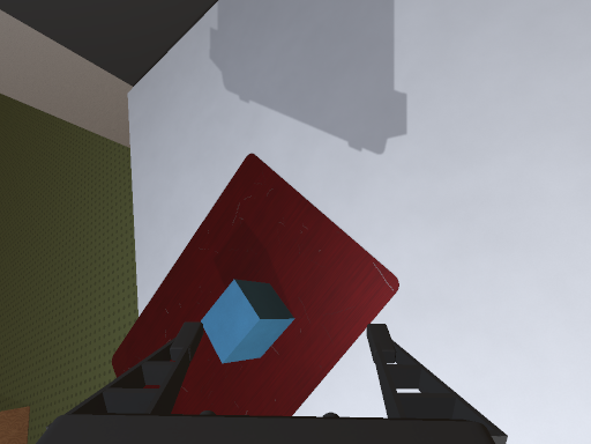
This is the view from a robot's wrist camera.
> For this photo, is the block seen at x=246, y=320 or the point at x=291, y=219 closer to the camera?
block seen at x=246, y=320
> What's the camera's distance to the point at x=285, y=61 (mm)?
391
> Could you check which is nearer to the camera, the point at x=65, y=95 or the point at x=25, y=335?
point at x=65, y=95
